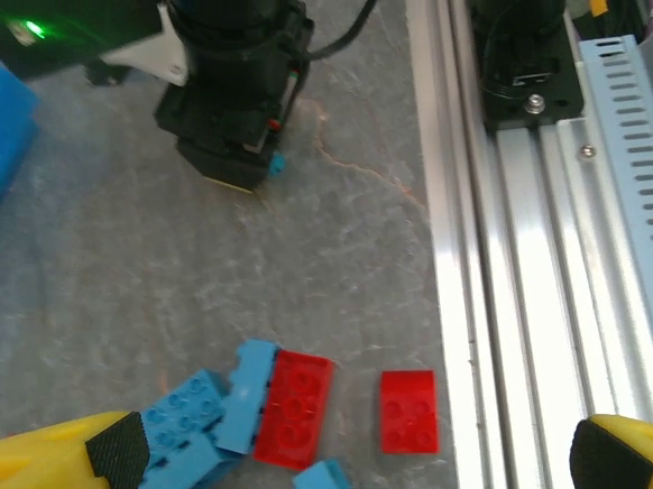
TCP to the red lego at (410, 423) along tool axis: 117 millimeters
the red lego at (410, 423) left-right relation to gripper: right
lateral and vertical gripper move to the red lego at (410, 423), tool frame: right by 29 millimeters; down by 114 millimeters
